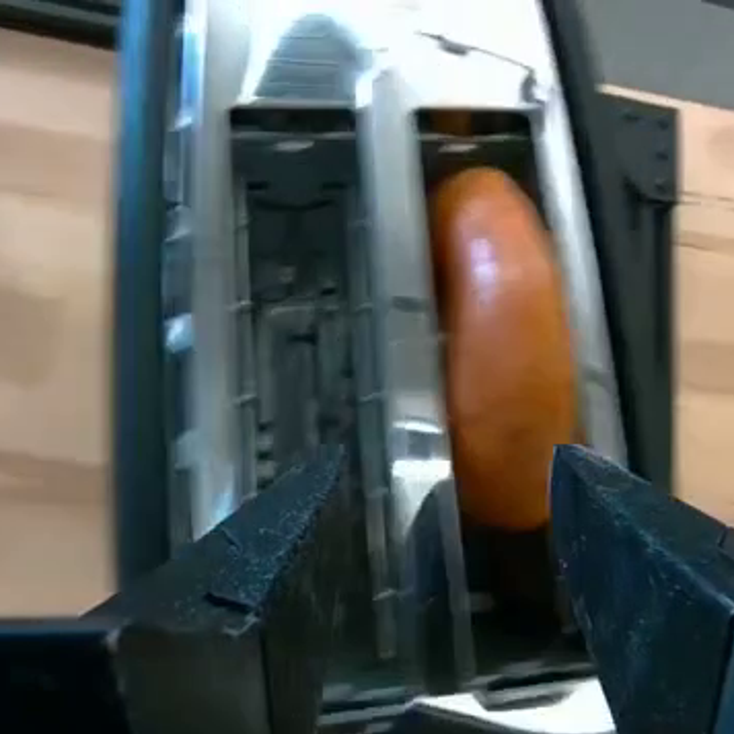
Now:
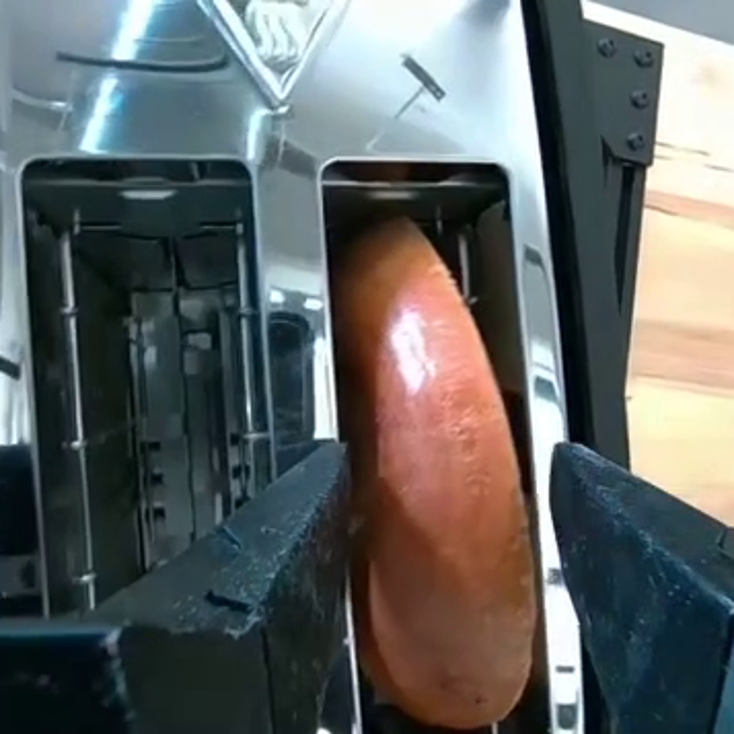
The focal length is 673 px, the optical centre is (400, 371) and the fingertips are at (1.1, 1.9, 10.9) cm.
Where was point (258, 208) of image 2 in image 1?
[365, 155]
